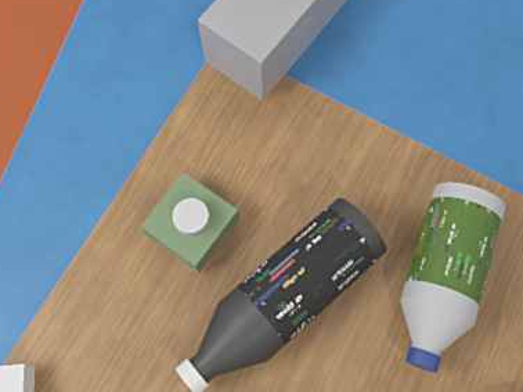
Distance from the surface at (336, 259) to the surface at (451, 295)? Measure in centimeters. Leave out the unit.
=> 10.5
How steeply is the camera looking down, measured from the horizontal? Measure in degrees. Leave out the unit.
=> 73
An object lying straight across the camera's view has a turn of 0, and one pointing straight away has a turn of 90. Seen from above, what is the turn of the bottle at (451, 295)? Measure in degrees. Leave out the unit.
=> 69
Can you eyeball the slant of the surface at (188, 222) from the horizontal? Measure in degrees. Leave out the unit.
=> 0
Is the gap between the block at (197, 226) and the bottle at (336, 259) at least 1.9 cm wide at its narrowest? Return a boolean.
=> true
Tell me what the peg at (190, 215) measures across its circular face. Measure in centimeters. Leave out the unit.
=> 3.3
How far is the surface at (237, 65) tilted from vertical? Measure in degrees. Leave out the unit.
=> 0
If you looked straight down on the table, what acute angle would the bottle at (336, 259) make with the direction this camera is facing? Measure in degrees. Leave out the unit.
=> 51
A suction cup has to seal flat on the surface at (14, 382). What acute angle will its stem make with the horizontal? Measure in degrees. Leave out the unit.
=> 90
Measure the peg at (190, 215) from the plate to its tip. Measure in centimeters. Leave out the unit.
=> 1.7
